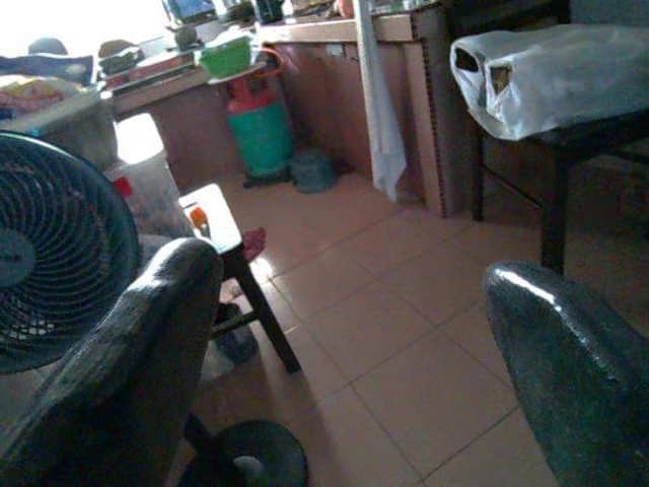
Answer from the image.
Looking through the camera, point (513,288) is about 9 centimetres away.
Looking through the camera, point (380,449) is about 86 centimetres away.
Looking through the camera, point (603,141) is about 88 centimetres away.
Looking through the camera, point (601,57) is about 85 centimetres away.
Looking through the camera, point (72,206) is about 45 centimetres away.
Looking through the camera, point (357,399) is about 96 centimetres away.
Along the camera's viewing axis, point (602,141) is 88 centimetres out.
